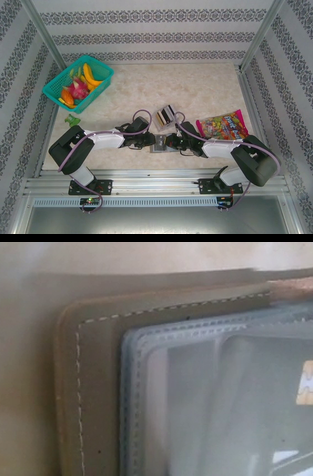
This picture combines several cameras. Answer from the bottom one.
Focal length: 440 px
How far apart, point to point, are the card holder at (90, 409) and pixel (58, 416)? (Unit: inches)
0.3

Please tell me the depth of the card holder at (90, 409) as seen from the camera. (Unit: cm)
8.1

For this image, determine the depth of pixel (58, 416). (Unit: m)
0.083

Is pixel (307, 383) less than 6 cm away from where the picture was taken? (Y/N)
N

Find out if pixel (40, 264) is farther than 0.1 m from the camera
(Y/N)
N

